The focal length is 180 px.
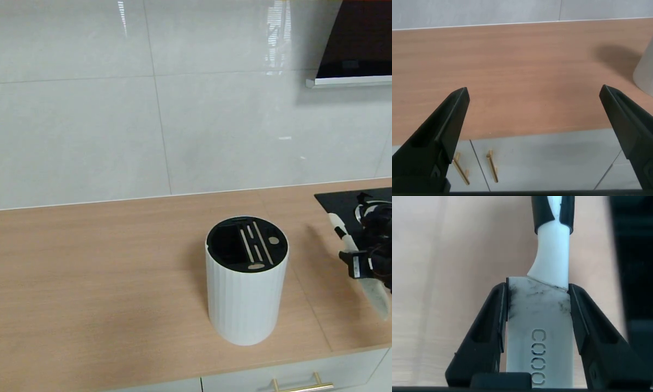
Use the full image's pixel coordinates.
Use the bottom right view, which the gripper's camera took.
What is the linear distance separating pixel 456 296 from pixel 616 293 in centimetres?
17.5

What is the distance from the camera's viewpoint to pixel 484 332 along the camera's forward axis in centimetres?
8.8

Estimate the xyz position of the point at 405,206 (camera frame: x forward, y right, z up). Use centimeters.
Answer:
(23.2, -15.2, 11.4)

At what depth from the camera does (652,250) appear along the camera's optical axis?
0.675ft

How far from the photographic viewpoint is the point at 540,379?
11.2cm

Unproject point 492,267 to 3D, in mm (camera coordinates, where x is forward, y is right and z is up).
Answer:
(205, -34, 30)

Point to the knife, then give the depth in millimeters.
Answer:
[550, 256], 130 millimeters

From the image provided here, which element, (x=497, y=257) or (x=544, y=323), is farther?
(x=497, y=257)

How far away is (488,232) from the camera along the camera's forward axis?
22.0 centimetres

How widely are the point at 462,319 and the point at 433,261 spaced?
0.079 meters

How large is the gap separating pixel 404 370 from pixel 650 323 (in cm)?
25.2

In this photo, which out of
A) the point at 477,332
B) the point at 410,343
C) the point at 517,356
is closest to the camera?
the point at 477,332

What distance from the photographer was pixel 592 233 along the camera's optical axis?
21.5 cm

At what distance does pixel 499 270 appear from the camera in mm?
204

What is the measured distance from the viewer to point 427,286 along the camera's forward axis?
199mm

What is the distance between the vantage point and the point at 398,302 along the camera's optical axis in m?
0.194

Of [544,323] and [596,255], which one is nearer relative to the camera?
[544,323]

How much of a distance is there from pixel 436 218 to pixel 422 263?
6.3 centimetres
